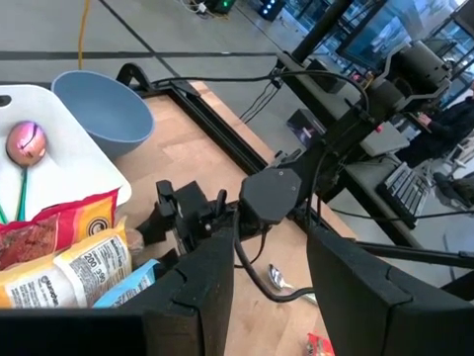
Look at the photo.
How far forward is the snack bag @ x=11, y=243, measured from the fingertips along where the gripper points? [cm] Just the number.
10.4
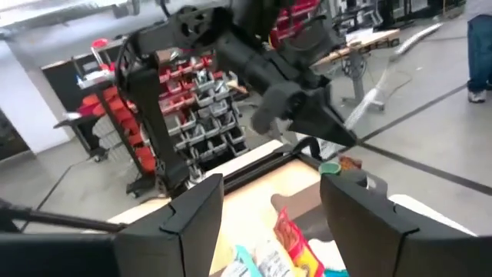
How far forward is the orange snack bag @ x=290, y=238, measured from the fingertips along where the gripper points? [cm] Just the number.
20.0
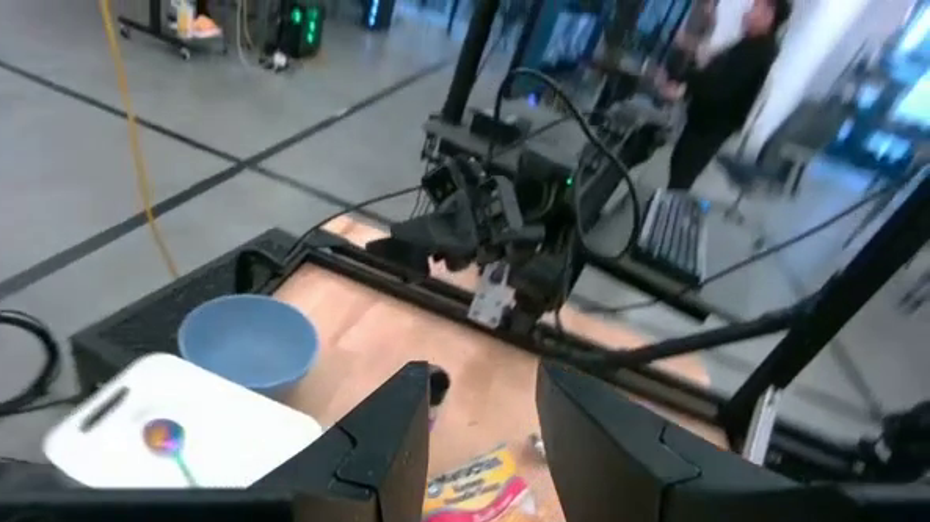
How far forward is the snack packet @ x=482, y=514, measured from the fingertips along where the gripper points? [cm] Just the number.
30.2
